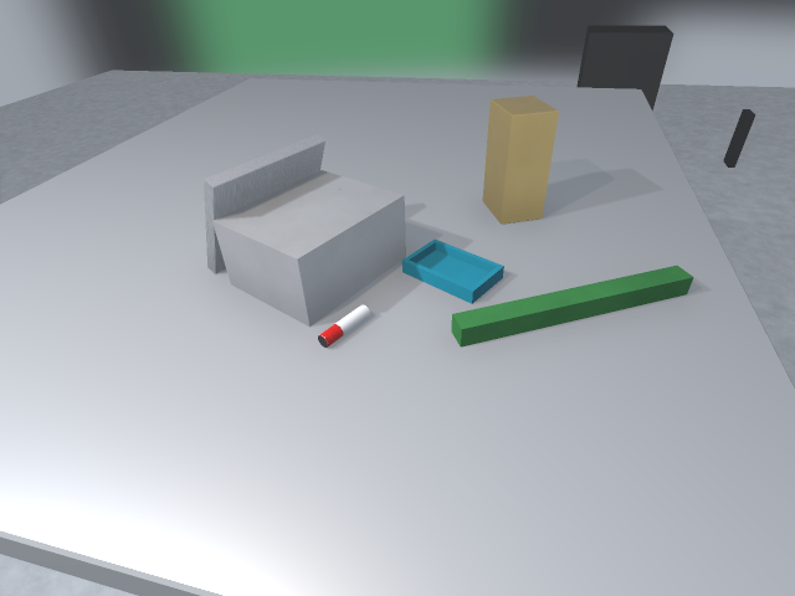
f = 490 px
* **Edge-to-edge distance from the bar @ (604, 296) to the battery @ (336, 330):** 6.1 centimetres
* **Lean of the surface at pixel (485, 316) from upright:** 90 deg
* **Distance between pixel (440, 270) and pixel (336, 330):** 11.3 centimetres
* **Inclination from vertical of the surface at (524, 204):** 0 deg
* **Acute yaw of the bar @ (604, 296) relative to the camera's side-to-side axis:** 16 deg
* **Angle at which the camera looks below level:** 37 deg
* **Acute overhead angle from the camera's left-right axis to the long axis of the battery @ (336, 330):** 50 deg
